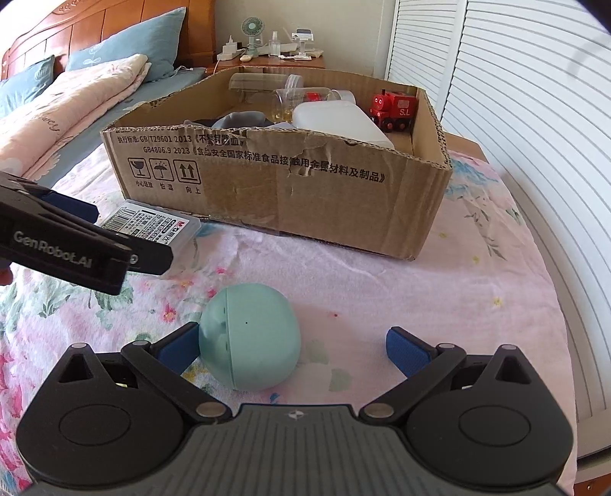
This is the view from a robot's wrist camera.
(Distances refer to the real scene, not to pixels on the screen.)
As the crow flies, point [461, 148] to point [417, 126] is 12.4 cm.
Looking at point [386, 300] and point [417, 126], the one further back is point [417, 126].
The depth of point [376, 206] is 15.9 cm.
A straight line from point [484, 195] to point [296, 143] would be 22.8 cm long.
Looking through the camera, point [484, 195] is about 25.2 cm away.
